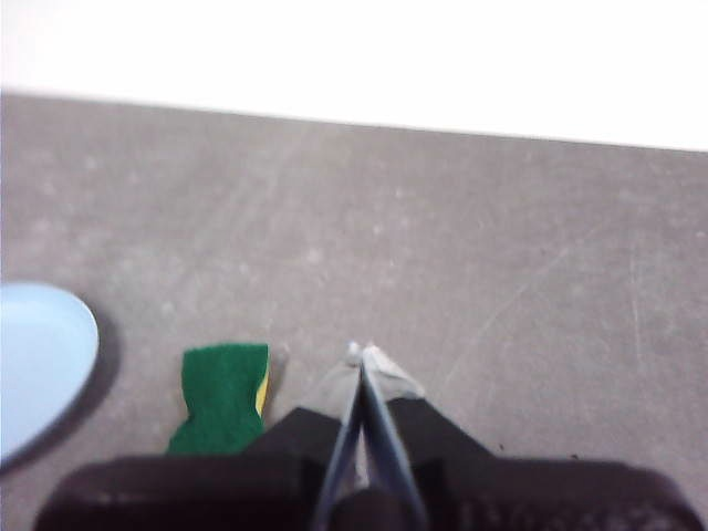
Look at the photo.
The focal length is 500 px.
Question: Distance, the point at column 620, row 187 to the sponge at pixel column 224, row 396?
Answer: 57.0 cm or so.

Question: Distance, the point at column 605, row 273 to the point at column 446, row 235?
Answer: 17.2 cm or so.

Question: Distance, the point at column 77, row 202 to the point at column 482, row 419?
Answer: 53.2 cm or so.

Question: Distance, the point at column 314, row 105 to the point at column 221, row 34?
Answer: 16.8 cm or so.

